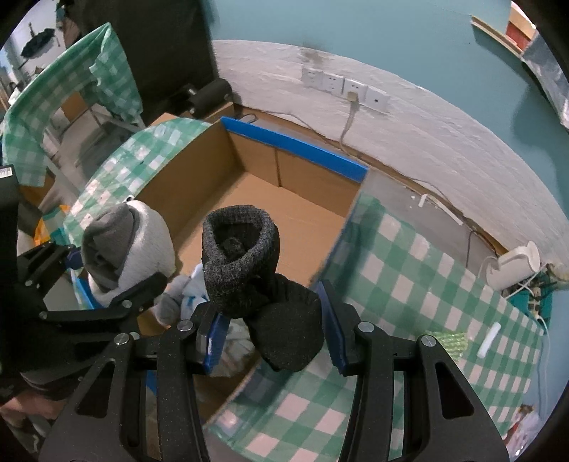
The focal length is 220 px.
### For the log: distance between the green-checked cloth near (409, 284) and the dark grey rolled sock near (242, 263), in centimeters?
Looks like 28.2 cm.

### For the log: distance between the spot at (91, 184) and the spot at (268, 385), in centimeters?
Looks like 55.0 cm.

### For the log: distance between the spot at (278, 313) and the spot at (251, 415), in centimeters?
Looks like 21.6 cm.

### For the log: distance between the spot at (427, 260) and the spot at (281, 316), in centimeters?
Looks like 28.4 cm.

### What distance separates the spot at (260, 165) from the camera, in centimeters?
Roughly 33.1 cm from the viewpoint.

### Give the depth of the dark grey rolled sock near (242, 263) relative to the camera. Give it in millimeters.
79 mm from the camera.

